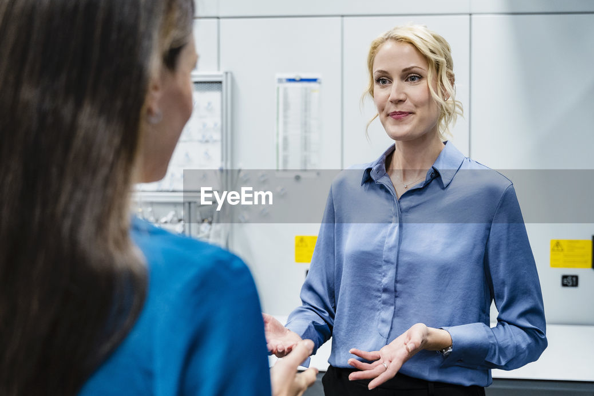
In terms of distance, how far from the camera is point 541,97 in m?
2.36

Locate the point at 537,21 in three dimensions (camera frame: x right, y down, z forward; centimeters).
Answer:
(108, -79, 234)

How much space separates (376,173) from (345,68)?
1.18 metres

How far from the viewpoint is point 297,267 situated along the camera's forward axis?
2.52 metres

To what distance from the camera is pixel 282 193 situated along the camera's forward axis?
249 centimetres

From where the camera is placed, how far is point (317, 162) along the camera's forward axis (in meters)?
2.48

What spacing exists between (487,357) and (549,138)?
5.00ft

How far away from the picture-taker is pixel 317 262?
4.58 ft

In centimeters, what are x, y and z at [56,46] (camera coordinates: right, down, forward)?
(-20, -13, 43)

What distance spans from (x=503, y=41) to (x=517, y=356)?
5.37 feet

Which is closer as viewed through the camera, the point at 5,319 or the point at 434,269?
the point at 5,319

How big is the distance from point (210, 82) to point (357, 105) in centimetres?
71

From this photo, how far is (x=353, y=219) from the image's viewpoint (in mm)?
1373

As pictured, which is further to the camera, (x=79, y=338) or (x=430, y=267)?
(x=430, y=267)

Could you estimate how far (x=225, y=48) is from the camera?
99.0 inches

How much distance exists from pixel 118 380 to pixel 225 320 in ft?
0.33

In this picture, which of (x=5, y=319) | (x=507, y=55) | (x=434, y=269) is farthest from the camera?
(x=507, y=55)

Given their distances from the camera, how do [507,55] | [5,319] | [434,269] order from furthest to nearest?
[507,55] > [434,269] > [5,319]

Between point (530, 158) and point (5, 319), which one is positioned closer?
point (5, 319)

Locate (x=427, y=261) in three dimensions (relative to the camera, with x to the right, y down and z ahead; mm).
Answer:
(309, 151, 1230)

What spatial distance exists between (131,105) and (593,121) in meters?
2.43

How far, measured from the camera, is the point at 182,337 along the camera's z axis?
427 mm

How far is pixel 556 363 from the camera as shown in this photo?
77.8 inches
